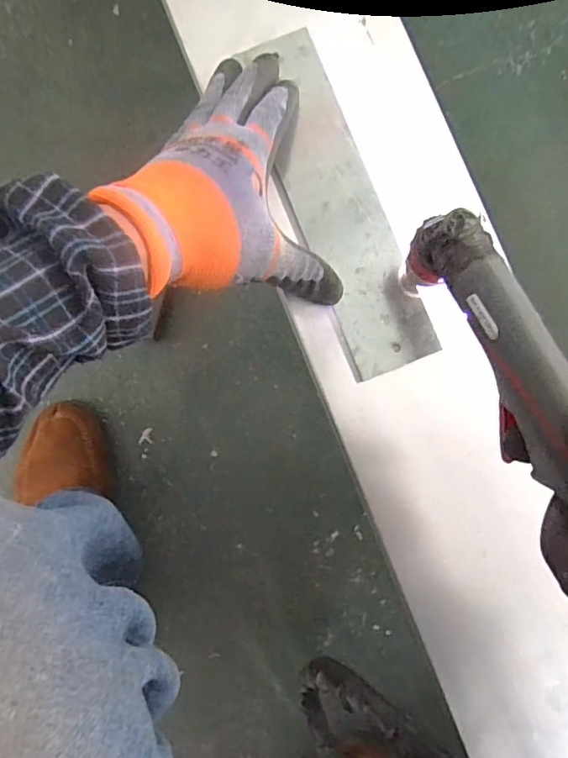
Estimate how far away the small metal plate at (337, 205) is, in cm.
35.3
